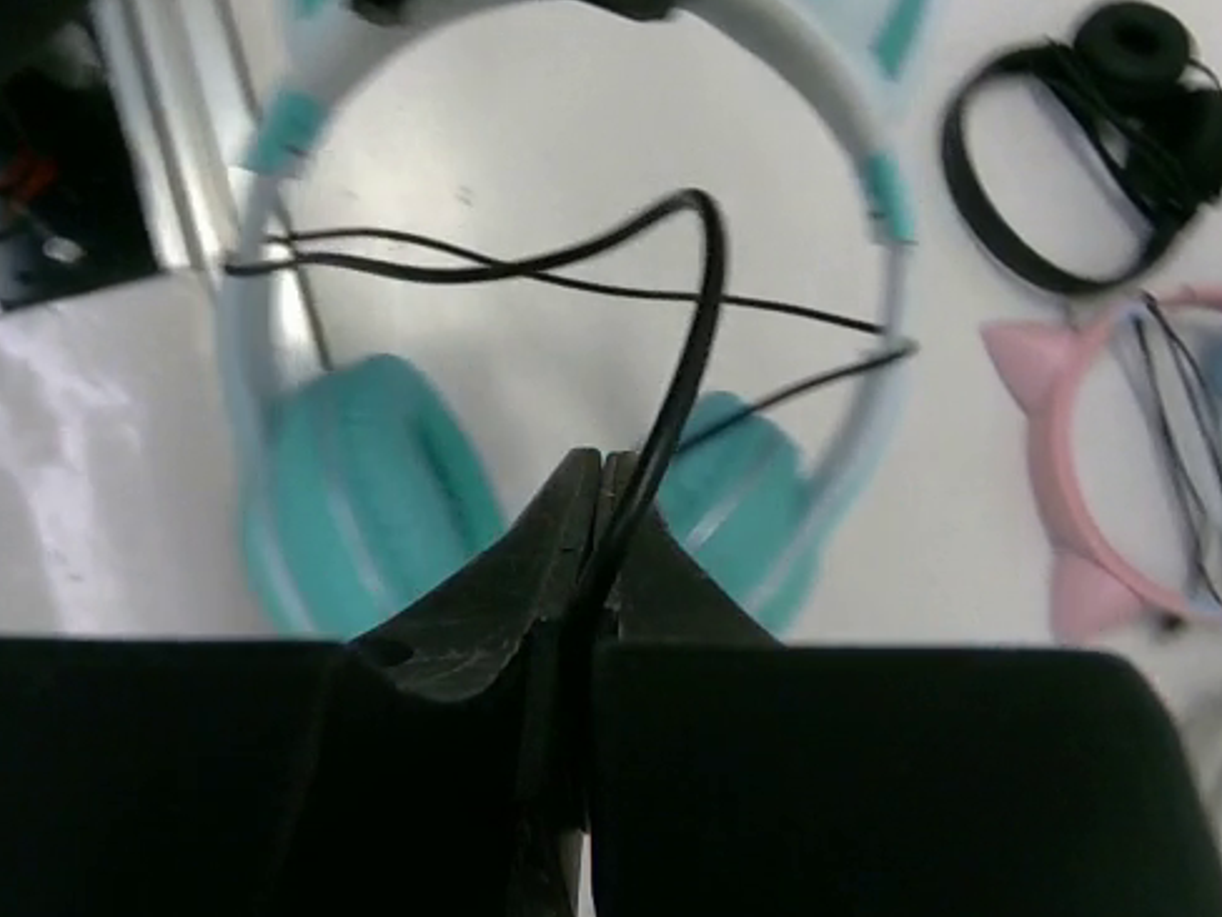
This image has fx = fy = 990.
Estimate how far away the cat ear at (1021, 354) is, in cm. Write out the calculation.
Physical size: about 4.5 cm
Endpoints: (981, 330), (1057, 376)
Size in pixels = sqrt((1057 - 981)^2 + (376 - 330)^2) = 89 px
Depth = focal length * physical size / size in pixels = 990 * 4.5 / 89 = 50.1 cm
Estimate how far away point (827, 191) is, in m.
0.529
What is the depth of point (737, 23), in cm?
24.1
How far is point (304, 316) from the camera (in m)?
0.450
